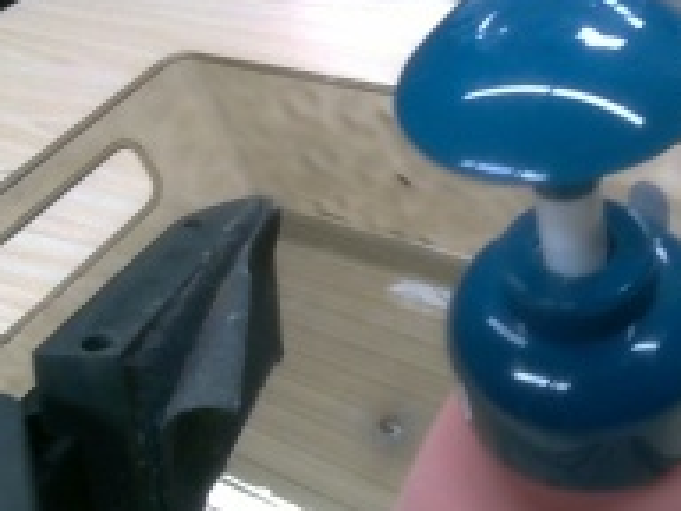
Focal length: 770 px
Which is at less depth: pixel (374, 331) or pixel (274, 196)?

Pixel (374, 331)

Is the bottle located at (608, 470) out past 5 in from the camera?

No

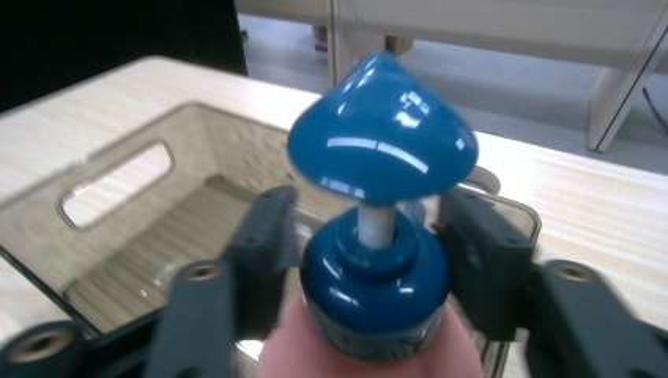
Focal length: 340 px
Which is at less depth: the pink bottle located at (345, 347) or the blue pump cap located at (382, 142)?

The blue pump cap

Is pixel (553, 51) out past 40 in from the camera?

Yes

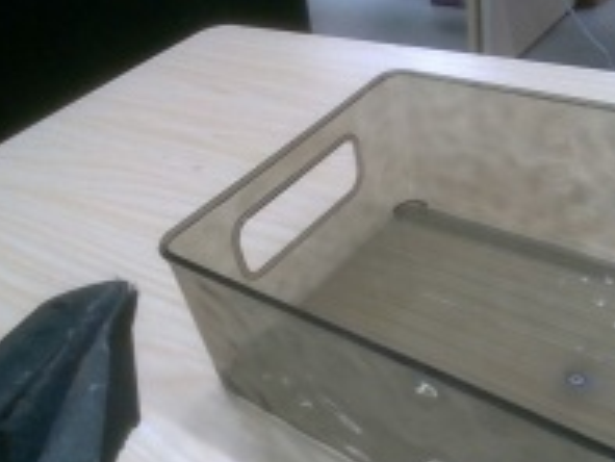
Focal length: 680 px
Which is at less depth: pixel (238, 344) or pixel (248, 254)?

Pixel (238, 344)

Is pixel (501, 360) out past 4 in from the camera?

Yes

